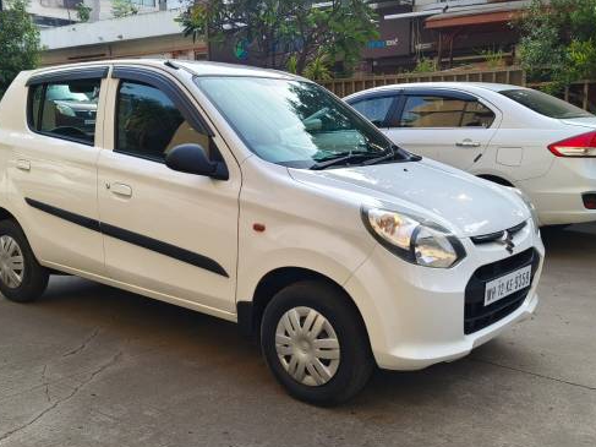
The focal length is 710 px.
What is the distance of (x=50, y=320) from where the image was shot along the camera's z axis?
194 inches

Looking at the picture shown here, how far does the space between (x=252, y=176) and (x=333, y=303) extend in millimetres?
823

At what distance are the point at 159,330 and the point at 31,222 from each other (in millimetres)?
1172

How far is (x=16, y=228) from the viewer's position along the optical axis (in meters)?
5.06

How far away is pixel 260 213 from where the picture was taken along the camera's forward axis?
12.0 ft

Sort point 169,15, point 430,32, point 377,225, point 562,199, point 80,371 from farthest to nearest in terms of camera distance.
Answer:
point 169,15
point 430,32
point 562,199
point 80,371
point 377,225

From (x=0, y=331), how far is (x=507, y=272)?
10.8ft

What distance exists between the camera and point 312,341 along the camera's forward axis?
11.3ft

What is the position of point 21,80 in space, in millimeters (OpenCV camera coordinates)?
(-2021, -1043, 5228)

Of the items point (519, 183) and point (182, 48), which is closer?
point (519, 183)

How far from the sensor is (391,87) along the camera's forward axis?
7775 millimetres

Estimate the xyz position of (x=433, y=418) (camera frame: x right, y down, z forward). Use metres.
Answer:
(0.67, 0.96, 3.43)

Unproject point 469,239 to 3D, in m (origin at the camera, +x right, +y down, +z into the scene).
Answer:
(0.83, 0.08, 3.42)

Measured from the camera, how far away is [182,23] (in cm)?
1310

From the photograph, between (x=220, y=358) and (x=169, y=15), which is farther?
(x=169, y=15)

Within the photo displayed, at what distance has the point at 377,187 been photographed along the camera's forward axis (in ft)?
11.9

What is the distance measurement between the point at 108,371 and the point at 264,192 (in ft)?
4.64

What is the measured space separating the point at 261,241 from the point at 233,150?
556 mm

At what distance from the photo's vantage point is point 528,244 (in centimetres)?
387

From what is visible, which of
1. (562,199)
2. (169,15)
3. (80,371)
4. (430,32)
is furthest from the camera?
(169,15)

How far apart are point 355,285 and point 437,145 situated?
14.0 ft

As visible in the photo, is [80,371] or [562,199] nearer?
[80,371]

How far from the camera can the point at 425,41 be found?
24546 millimetres
